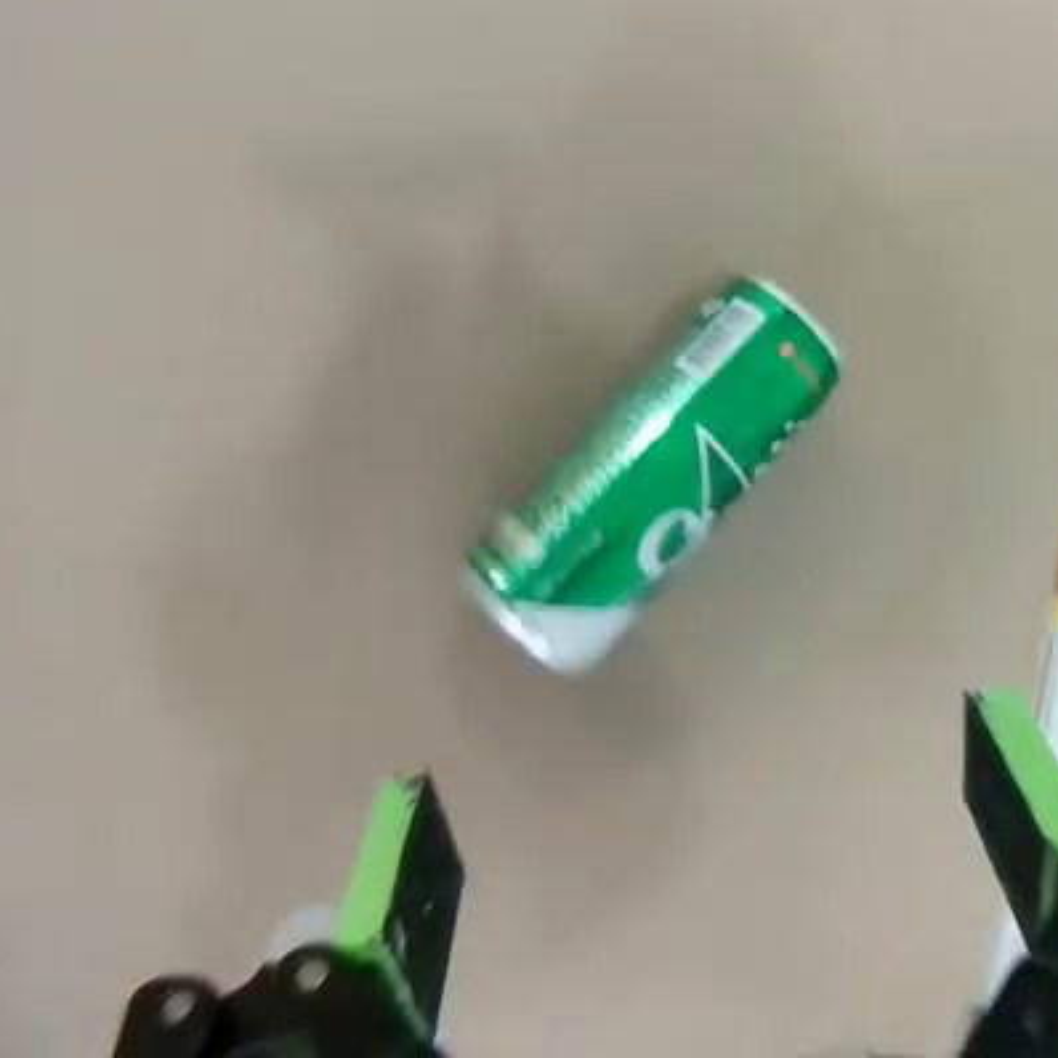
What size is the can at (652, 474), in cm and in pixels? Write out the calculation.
True size ≈ 13.5 cm
Endpoints: (509, 634), (802, 308)
Apparent size = sqrt((802 - 509)^2 + (634 - 308)^2) = 438 px
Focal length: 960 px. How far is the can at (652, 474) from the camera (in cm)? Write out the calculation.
Depth = focal length * true size / apparent size = 960 * 13.5 / 438 = 29.6 cm
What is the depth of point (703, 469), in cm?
29.1
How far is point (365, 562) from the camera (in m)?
0.312
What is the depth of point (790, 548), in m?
0.352
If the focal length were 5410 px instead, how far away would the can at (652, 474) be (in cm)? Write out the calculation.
Depth = focal length * true size / apparent size = 5410 * 13.5 / 438 = 166.7 cm
